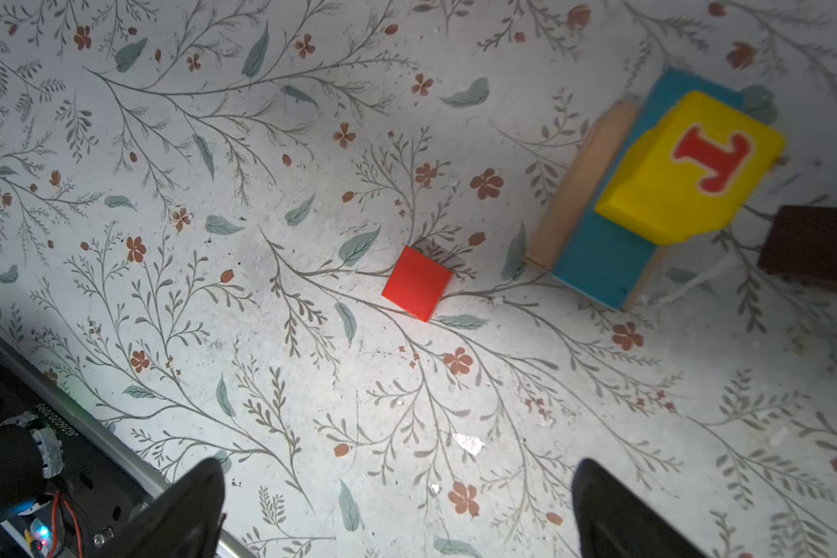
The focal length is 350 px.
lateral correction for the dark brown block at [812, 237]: Right.
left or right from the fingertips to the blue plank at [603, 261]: Right.
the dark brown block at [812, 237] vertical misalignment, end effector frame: Up: 0.032 meters.
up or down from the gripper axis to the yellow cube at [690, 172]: Up.
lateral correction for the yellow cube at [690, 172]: Right.
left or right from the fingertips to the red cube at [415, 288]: Right.
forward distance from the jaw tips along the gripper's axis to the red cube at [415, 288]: 0.111 meters.
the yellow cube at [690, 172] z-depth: 0.103 meters.
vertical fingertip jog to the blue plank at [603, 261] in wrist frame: Up: 0.027 meters.
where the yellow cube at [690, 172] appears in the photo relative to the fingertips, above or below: Above.
